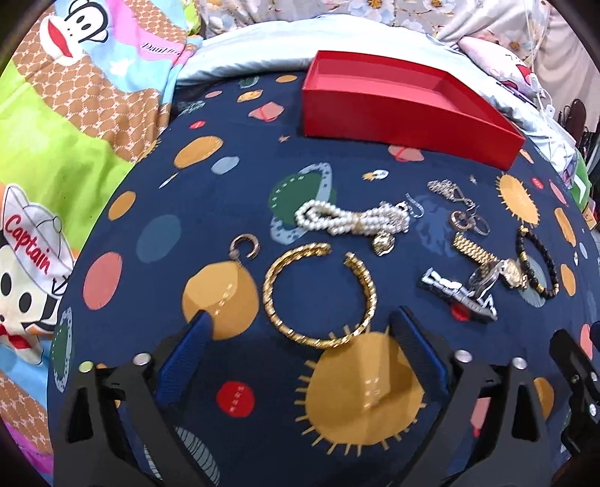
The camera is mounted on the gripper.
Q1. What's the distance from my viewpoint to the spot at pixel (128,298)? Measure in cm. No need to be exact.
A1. Around 12 cm.

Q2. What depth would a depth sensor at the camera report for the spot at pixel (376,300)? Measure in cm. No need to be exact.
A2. Around 12 cm.

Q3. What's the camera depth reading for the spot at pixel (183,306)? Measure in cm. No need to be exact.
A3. Around 12 cm.

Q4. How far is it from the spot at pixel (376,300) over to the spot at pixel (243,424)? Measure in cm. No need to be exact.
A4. Around 10 cm.

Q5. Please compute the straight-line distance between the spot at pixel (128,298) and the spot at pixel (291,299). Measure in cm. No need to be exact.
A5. Around 11 cm.

